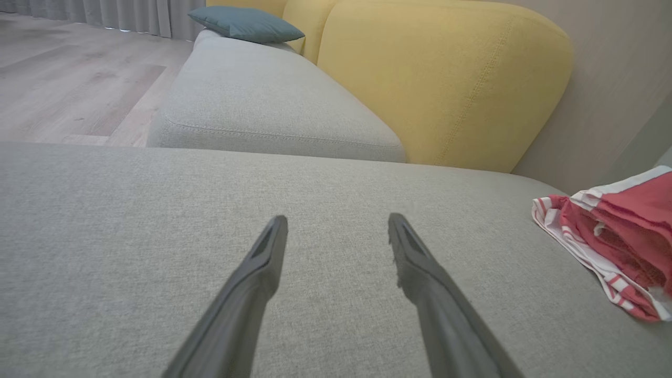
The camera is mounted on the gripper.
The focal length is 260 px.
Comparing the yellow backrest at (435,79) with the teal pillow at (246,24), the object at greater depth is the teal pillow.
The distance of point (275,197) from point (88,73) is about one hundred ninety-one centimetres.
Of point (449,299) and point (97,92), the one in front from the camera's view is point (449,299).
